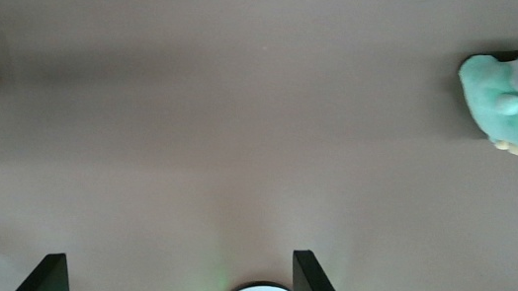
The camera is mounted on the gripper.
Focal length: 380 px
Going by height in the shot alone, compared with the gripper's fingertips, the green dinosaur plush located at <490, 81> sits higher.
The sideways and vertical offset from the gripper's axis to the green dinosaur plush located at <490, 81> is 32.7 centimeters to the right and 7.2 centimeters up.
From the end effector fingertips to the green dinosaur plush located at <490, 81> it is 42.4 centimeters.
